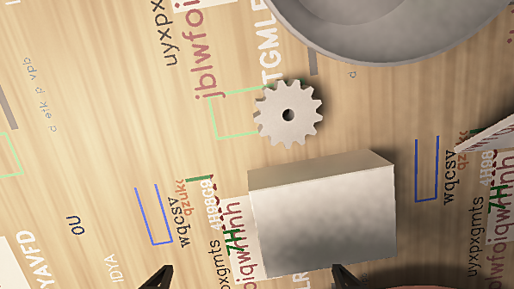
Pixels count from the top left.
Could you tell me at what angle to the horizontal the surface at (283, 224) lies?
Around 0°.
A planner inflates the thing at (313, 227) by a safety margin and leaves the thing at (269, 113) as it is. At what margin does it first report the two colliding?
Around 14 mm.
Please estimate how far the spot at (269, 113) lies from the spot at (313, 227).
Around 65 mm.
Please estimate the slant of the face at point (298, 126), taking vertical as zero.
Around 90°.
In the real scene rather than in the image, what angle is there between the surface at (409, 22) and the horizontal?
Around 56°.
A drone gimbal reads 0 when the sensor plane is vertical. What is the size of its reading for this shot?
Around 76°.
